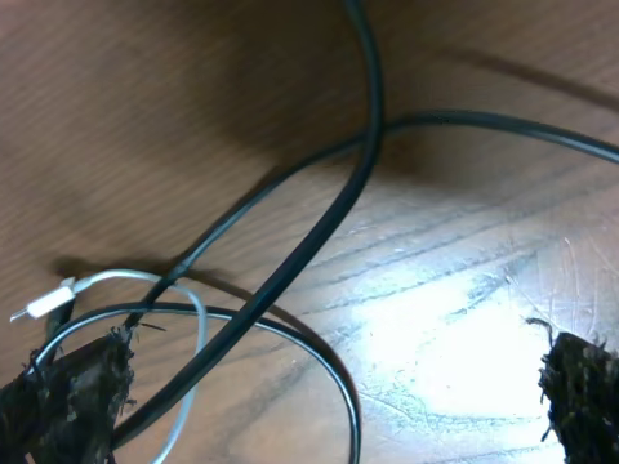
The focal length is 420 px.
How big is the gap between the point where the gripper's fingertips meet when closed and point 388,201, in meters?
0.090

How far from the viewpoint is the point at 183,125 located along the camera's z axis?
179mm

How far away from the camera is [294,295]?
18.4cm

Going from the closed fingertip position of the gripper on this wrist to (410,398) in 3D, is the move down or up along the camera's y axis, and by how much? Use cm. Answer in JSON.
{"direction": "down", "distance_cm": 4.0}

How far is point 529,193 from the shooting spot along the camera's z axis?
0.155 metres

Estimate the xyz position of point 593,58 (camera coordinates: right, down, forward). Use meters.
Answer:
(0.100, -0.061, 0.141)

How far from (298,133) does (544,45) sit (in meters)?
0.095

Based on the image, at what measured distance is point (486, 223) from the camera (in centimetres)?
16.0

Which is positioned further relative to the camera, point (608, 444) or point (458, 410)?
point (458, 410)

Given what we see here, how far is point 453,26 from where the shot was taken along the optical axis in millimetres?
149

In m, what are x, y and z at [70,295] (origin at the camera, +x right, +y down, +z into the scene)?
(-0.114, 0.031, 0.205)

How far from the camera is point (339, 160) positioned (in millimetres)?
168

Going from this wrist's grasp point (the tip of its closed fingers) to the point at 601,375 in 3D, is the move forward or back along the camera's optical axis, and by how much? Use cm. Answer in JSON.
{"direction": "back", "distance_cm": 2.4}

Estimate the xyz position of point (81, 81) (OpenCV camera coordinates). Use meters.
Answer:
(-0.099, -0.065, 0.185)

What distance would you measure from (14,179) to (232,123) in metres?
0.114

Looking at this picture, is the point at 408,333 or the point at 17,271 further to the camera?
the point at 17,271

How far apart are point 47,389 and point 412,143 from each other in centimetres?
13.6

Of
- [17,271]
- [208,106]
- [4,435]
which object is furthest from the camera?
[17,271]

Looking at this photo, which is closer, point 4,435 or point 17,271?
point 4,435

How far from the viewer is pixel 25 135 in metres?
0.197

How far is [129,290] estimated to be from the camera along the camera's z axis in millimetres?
202

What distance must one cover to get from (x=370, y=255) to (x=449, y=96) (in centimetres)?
6.9

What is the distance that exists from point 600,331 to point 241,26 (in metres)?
0.187

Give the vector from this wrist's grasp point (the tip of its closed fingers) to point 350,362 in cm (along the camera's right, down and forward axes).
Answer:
(1.4, 2.4, 9.0)

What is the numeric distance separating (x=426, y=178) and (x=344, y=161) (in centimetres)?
3.3

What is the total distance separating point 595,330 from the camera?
0.160 m

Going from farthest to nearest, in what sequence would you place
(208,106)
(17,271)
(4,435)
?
(17,271), (208,106), (4,435)
